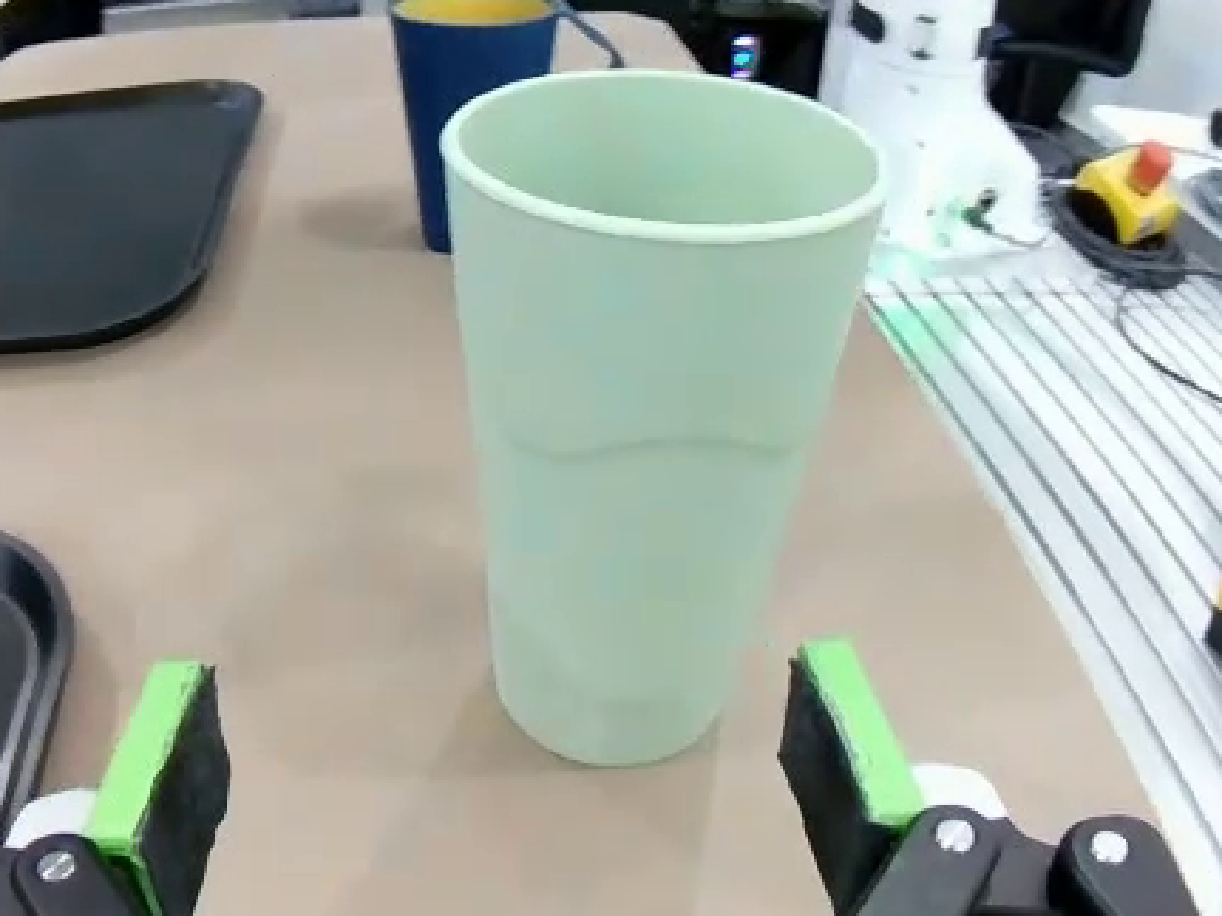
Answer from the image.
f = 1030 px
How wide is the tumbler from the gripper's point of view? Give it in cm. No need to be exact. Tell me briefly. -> Around 7 centimeters across.
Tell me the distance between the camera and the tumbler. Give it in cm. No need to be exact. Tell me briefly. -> Looks like 18 centimeters.
